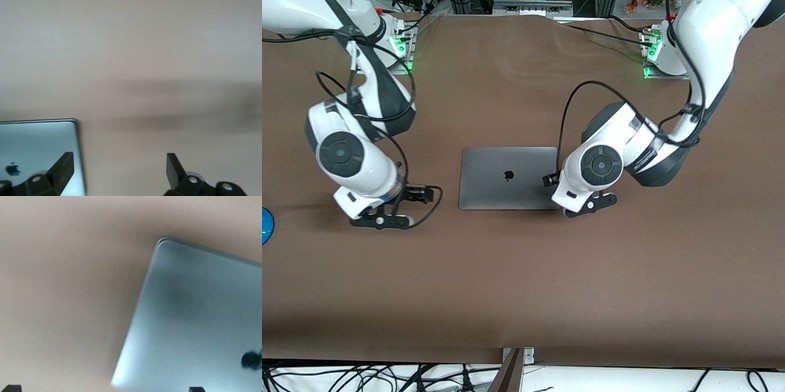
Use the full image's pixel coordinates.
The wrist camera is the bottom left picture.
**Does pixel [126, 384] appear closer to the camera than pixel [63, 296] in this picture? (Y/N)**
N

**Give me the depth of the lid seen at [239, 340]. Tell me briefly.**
Maybe 333 mm.

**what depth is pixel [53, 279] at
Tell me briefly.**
About 311 mm from the camera.

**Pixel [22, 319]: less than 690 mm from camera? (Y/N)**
Y

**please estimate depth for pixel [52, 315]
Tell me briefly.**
Approximately 332 mm.

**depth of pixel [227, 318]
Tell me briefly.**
Close to 320 mm.

